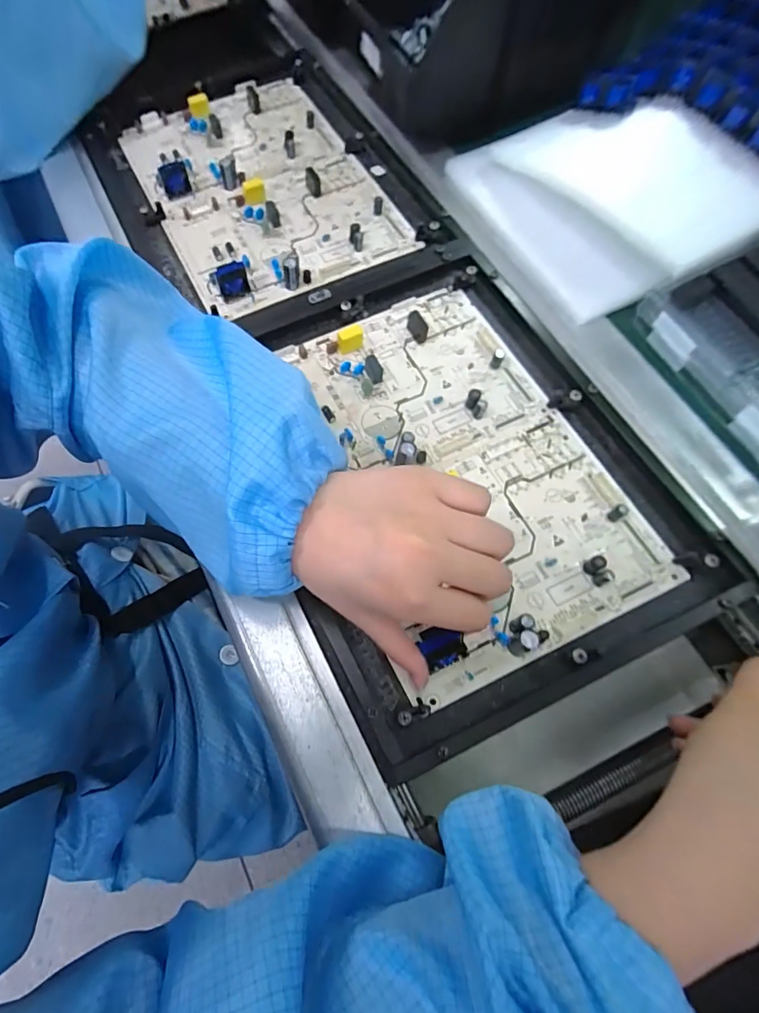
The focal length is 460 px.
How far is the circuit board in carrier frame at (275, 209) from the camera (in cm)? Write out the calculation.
Opposite edges: (82, 138), (466, 256)
True size ≈ 38.3 cm
Apparent size = √((466 - 82)² + (256 - 138)²) = 402 px
Depth = focal length × true size / apparent size = 460 × 38.3 / 402 = 43.8 cm
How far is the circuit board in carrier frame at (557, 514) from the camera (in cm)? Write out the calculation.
Opposite edges: (350, 281), (571, 696)
True size ≈ 32.9 cm
Apparent size = √((571 - 350)² + (696 - 281)²) = 470 px
Depth = focal length × true size / apparent size = 460 × 32.9 / 470 = 32.2 cm
